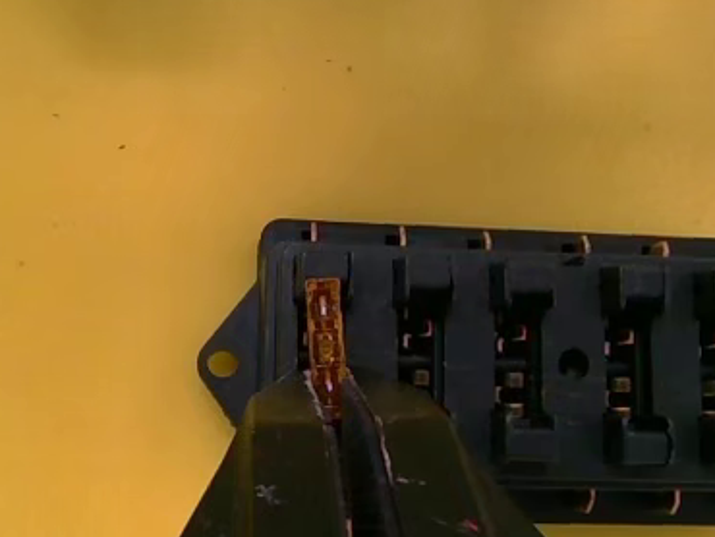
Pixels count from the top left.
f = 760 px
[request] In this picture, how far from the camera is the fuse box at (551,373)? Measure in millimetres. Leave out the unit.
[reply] 114
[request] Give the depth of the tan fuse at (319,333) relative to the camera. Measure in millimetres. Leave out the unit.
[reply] 108
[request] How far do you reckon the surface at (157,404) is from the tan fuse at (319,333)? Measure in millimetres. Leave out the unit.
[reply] 34
